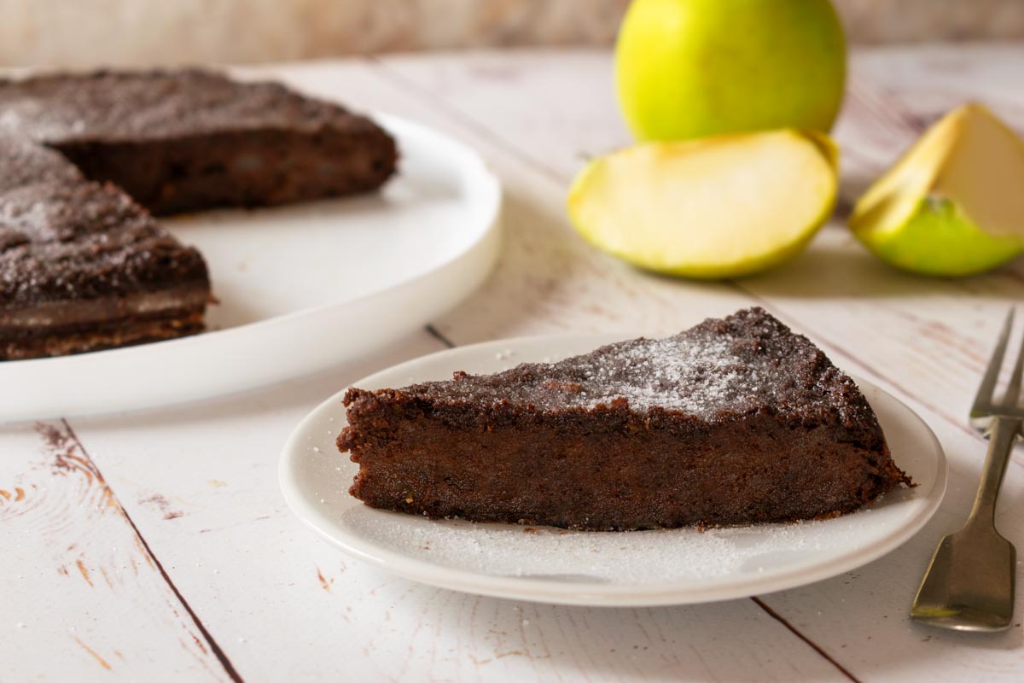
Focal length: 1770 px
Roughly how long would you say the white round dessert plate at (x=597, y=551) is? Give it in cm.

I'd put the white round dessert plate at (x=597, y=551) at 13.6 centimeters.

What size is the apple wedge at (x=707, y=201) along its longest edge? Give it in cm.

That's around 8.2 centimeters.

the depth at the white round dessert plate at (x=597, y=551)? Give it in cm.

The white round dessert plate at (x=597, y=551) sits about 38.2 centimeters away.

